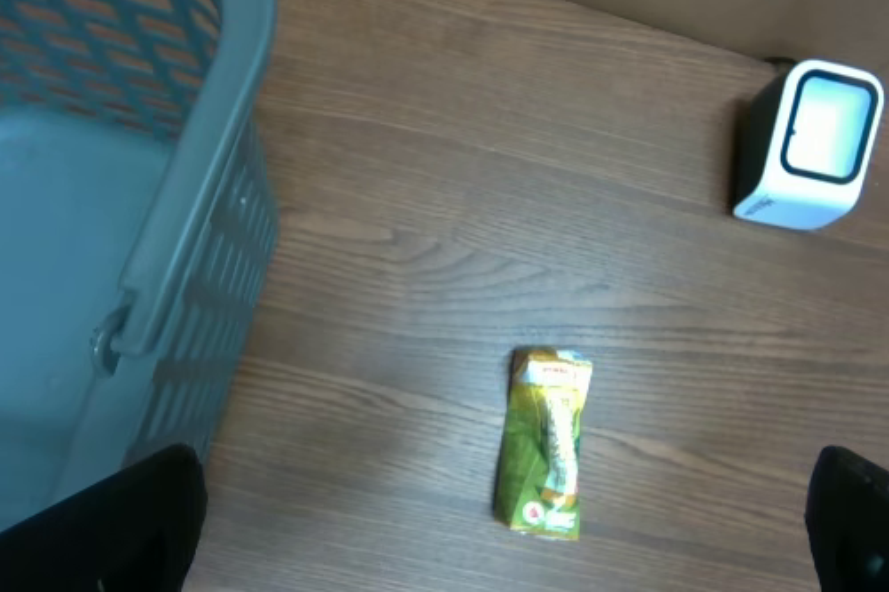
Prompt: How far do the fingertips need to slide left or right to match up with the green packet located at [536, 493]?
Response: 1.1 inches to the right.

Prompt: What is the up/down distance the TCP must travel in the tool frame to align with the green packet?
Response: 9.9 inches down.

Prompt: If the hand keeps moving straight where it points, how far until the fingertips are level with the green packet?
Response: 9.2 inches.

